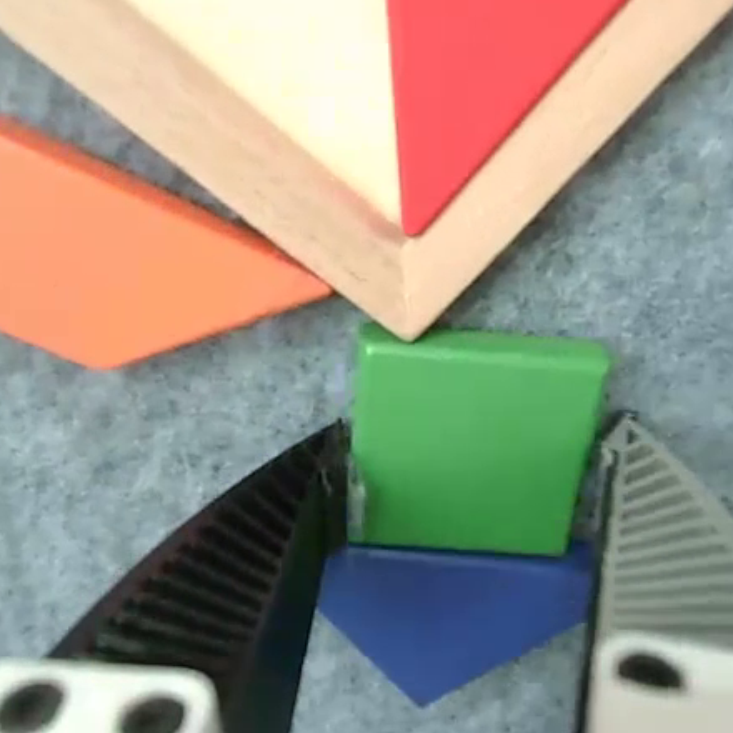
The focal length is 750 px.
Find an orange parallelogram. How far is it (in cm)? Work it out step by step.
Pixel: (64, 252)
Edges: (43, 348), (117, 169)
Span in pixels = sqrt((117 - 43)^2 + (348 - 169)^2) = 194 px
True span: about 2.6 cm
Distance from the camera = focal length * true span / span in pixels = 750 * 2.6 / 194 = 10.1 cm
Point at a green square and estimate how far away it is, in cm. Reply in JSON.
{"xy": [477, 437], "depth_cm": 10.7}
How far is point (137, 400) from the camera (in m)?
0.117
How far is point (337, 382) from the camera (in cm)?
11.5
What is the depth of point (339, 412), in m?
0.118
